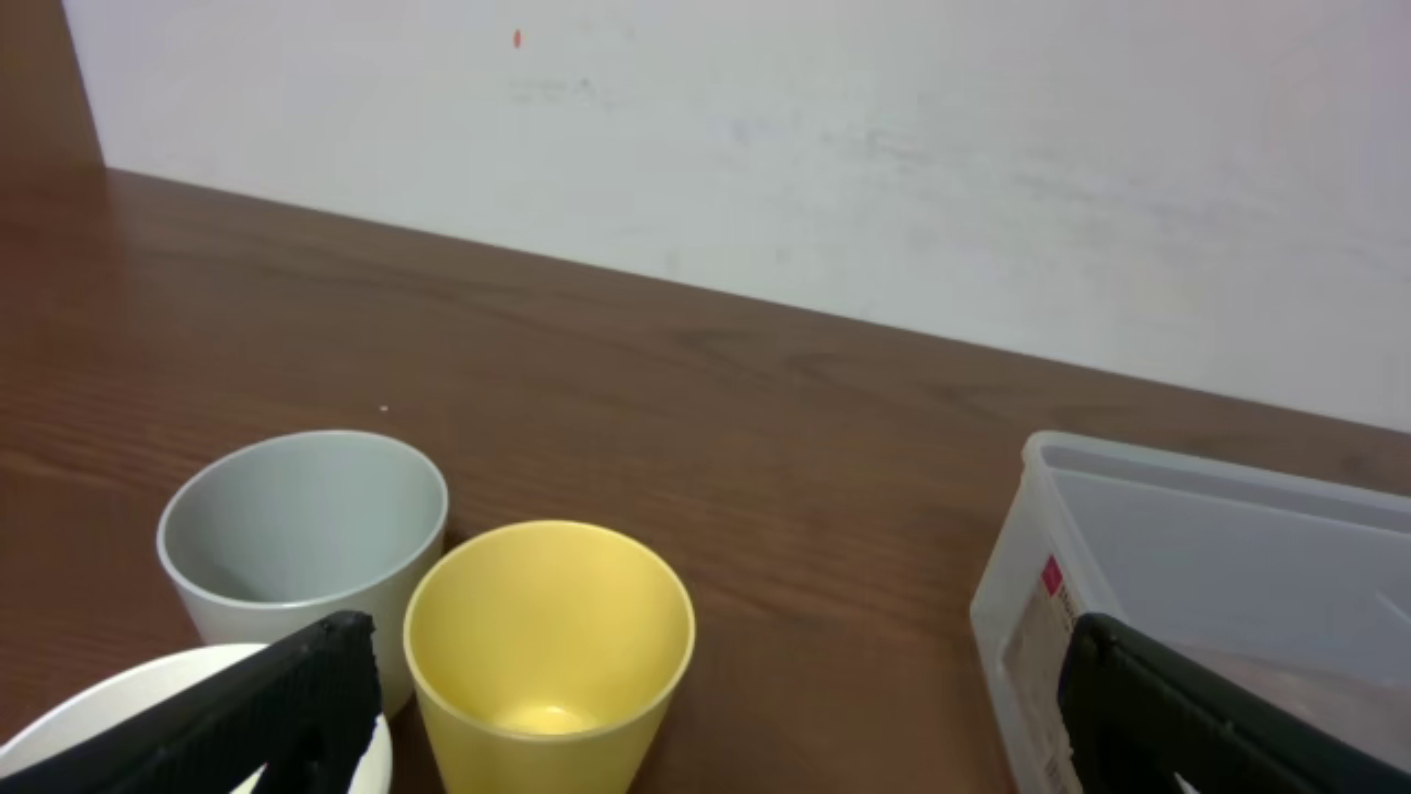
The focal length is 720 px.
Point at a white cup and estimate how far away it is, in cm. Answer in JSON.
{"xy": [300, 528], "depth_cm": 25.1}
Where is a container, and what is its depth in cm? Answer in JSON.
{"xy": [1246, 561], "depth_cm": 31.0}
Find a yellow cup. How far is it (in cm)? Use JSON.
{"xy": [552, 620], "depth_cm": 23.8}
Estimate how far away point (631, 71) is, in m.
0.527
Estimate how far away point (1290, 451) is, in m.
0.553
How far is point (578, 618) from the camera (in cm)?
23.7
